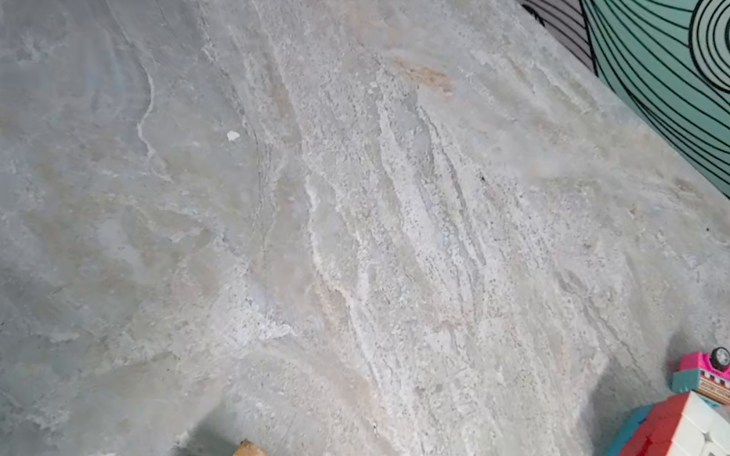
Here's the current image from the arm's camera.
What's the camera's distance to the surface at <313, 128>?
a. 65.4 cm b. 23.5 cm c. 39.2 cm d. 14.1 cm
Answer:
c
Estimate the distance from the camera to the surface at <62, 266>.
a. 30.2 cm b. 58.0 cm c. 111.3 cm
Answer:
a
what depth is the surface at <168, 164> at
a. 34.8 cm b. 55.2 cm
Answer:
a
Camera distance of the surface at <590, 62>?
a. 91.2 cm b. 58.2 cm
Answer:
b
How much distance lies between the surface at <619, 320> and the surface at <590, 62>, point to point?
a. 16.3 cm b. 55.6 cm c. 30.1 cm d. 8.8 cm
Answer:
c
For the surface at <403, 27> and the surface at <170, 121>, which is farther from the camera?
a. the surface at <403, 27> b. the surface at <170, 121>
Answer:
a
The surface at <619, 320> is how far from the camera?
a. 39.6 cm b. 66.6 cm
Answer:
a
